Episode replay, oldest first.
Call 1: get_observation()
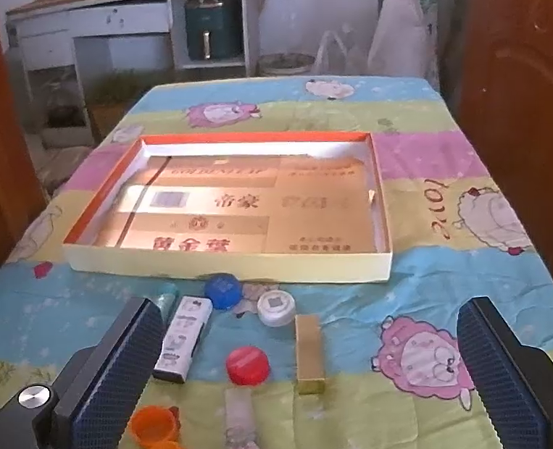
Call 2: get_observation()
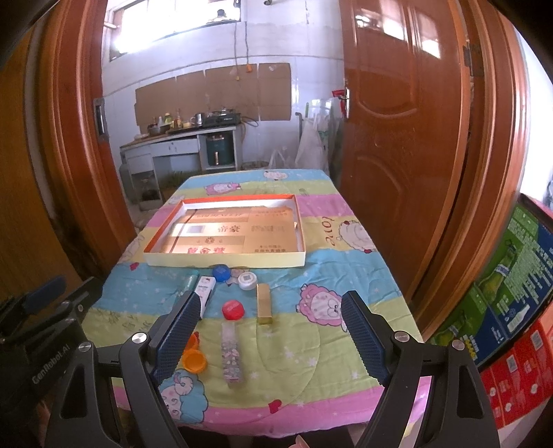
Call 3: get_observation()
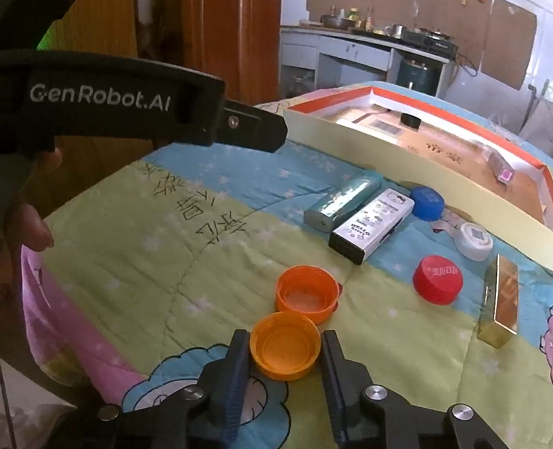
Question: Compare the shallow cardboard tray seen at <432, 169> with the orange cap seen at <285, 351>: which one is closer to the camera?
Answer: The orange cap.

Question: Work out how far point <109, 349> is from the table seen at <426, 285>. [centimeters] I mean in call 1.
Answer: 31.8 cm.

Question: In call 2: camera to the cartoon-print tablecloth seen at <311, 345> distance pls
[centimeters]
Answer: 24.0 cm.

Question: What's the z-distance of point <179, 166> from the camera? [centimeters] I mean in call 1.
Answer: 55.7 cm.

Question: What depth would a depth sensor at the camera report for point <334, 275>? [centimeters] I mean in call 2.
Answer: 33.8 cm.

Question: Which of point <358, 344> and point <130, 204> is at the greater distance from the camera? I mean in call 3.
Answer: Point <130, 204>.

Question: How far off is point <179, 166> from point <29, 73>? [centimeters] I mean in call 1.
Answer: 191.3 cm.

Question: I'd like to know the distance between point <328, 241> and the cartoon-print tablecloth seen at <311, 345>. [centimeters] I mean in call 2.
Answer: 22.6 cm.

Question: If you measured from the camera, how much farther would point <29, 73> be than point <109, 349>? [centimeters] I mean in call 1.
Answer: 184.4 cm.

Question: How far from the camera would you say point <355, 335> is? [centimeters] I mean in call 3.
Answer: 12.6 cm.

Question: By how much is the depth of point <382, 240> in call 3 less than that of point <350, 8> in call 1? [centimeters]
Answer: 189.2 cm.

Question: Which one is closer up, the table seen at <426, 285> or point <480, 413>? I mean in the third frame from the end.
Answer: Point <480, 413>.

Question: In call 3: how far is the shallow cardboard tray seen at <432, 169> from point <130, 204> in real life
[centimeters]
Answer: 23.9 cm.

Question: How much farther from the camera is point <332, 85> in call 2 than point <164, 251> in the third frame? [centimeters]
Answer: 162.5 cm.

